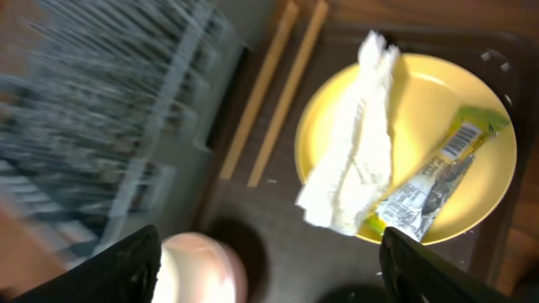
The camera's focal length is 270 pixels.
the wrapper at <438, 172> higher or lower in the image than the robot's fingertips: higher
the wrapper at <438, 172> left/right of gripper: right
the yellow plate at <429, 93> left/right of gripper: right
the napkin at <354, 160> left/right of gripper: right
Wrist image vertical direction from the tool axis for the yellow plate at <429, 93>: up
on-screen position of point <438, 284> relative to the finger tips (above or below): below
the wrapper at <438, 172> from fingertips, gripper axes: 5.6 inches to the right, then 1.6 inches down, then 5.0 inches forward
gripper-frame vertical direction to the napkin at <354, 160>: down
